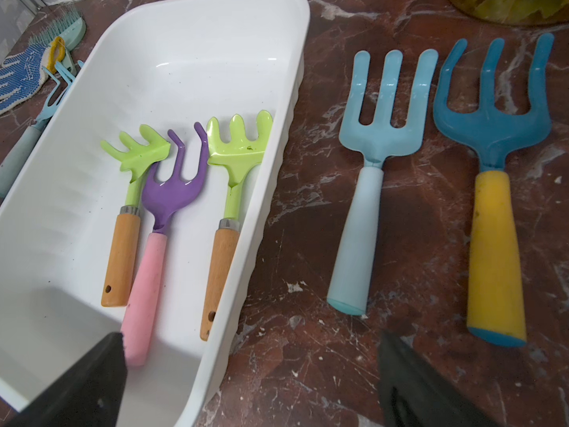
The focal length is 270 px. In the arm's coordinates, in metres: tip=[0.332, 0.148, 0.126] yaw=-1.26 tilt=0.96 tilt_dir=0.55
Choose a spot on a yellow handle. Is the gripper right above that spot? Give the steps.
Yellow handle: pixel (494, 286)
Spot straight below the gripper: (301, 338)
Error right in the picture: about 0.120 m
Error up in the picture: about 0.028 m
Picture right, in the arm's axes = (cos(yaw), sin(yaw)) = (cos(-1.26), sin(-1.26)) = (0.306, -0.952)
Picture up, in the arm's axes = (-sin(yaw), cos(yaw)) = (0.952, 0.306)
Move = error right * picture right + error up * picture up = 0.120 * (0.306, -0.952) + 0.028 * (0.952, 0.306) = (0.063, -0.106) m
Target = tip + move = (0.332, 0.148) + (0.063, -0.106) = (0.395, 0.042) m
Length of the move = sqrt(0.063^2 + (-0.106)^2) = 0.123 m
Lined up (within 0.02 m)? 0.123 >= 0.02, so no
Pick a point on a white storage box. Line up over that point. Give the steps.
White storage box: pixel (192, 58)
Spot straight below the gripper: (301, 338)
Error right in the picture: about -0.112 m
Error up in the picture: about 0.296 m
Picture right, in the arm's axes = (cos(yaw), sin(yaw)) = (cos(-1.26), sin(-1.26)) = (0.306, -0.952)
Picture up, in the arm's axes = (-sin(yaw), cos(yaw)) = (0.952, 0.306)
Move = error right * picture right + error up * picture up = -0.112 * (0.306, -0.952) + 0.296 * (0.952, 0.306) = (0.248, 0.197) m
Target = tip + move = (0.332, 0.148) + (0.248, 0.197) = (0.580, 0.345) m
Length of the move = sqrt(0.248^2 + 0.197^2) = 0.317 m
Lined up before moving (within 0.02 m)? 0.317 >= 0.02, so no
